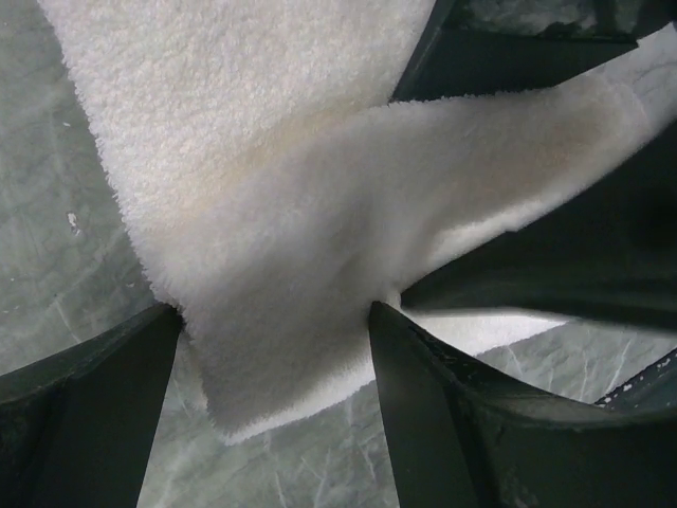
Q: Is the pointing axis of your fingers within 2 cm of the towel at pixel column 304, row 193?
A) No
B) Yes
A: A
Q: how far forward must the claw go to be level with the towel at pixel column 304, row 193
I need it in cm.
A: 1.1 cm
